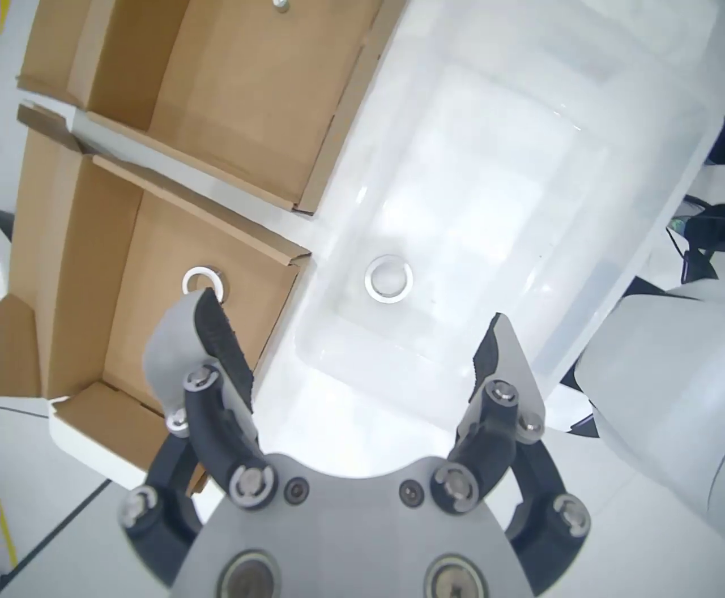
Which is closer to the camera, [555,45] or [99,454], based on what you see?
[555,45]

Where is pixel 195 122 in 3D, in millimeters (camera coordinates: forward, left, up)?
(269, 164, 186)

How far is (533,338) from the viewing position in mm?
286

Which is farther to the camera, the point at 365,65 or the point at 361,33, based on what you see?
the point at 361,33

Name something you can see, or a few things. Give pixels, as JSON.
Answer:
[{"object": "silver ring", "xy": [388, 278]}]

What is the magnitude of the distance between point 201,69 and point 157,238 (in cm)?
18.3

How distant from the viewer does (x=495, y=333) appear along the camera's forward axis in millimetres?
103

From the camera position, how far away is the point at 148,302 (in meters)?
0.324

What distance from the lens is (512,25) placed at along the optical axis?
0.220m

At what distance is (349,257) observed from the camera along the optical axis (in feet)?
0.932

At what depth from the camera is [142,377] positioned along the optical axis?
352 mm

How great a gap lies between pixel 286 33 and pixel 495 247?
0.289 meters

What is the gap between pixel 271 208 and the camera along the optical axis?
28.4 centimetres

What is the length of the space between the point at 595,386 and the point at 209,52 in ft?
1.888

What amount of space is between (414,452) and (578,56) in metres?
0.445

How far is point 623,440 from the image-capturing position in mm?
271

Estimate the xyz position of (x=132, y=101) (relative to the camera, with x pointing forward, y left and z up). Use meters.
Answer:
(0.249, 0.220, 0.200)

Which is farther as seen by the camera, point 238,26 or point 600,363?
point 600,363
